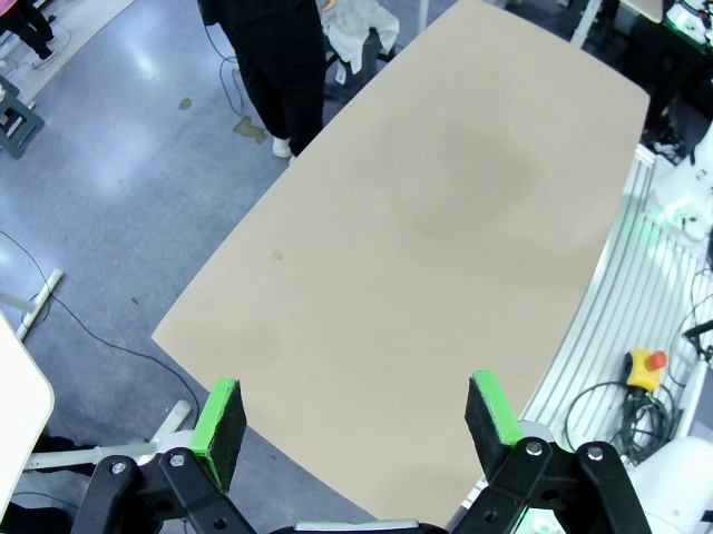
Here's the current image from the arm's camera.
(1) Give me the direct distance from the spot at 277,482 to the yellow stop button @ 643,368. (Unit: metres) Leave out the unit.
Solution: 1.29
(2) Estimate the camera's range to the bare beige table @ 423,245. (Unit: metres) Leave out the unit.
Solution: 0.70
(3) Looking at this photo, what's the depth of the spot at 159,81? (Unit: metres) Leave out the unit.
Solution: 2.08
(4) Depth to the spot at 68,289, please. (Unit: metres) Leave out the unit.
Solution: 1.67
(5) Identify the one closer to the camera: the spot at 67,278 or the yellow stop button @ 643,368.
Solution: yellow stop button @ 643,368
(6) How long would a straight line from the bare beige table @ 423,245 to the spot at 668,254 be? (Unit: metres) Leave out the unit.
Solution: 0.70
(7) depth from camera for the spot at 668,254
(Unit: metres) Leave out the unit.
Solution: 0.83
